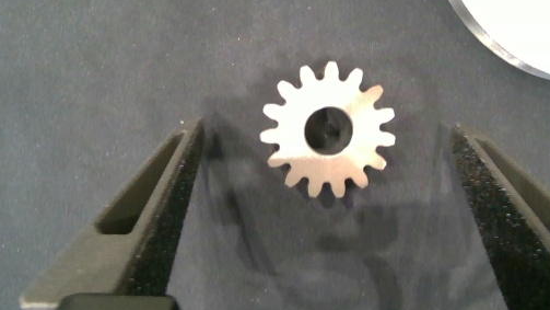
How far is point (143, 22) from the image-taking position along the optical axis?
0.129 metres

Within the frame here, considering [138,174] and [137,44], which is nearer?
[138,174]

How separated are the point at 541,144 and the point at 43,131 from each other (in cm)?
19.1

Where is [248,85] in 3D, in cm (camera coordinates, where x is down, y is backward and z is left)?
(-2.6, -13.1, 0.9)

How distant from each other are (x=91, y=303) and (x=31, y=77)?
0.103m

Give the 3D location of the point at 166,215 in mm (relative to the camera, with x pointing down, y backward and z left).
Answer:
(15, -90, 26)

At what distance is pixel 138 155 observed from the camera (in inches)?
5.31

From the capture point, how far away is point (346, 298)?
142mm

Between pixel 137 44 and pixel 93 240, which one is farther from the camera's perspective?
pixel 137 44

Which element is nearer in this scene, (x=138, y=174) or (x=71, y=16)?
(x=138, y=174)

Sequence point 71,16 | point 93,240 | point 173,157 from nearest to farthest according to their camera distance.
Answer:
point 93,240 → point 173,157 → point 71,16

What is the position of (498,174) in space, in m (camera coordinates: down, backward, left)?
(0.005, -0.092, -0.061)

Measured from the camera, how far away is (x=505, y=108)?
13.3 cm

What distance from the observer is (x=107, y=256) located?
7.4cm

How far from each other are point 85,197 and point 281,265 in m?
0.078

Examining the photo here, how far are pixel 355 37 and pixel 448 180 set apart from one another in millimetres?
66

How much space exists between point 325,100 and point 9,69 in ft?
0.372

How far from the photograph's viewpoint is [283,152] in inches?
4.34

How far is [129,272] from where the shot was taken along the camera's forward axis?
0.071 meters

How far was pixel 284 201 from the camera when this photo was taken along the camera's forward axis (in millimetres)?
137

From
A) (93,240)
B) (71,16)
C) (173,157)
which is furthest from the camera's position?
(71,16)

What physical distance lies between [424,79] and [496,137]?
0.038 m

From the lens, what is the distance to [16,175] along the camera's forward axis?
0.136 metres
